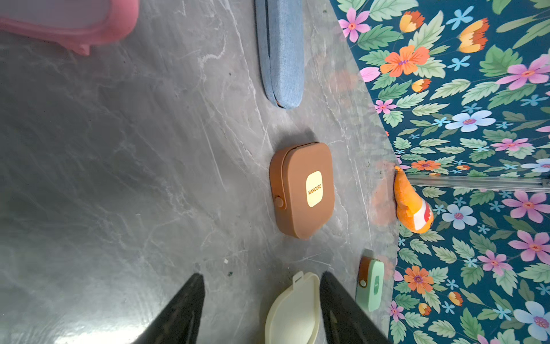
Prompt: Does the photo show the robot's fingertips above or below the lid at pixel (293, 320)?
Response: In the photo, the robot's fingertips are above the lid at pixel (293, 320).

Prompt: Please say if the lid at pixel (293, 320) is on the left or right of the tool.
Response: Right, I think.

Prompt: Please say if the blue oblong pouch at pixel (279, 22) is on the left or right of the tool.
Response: Right, I think.

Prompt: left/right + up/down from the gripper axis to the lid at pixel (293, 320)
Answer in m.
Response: Shift 0.038 metres right and 0.201 metres down.

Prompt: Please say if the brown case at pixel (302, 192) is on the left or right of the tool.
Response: Right, I think.

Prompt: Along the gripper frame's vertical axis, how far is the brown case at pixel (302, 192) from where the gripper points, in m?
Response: It's 0.035 metres down in the gripper's frame.

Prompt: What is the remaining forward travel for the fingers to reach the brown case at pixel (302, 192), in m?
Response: The brown case at pixel (302, 192): 0.132 metres.

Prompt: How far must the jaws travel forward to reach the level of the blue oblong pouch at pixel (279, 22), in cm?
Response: Still 16.6 centimetres.

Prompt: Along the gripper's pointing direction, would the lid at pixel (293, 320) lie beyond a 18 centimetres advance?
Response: No.

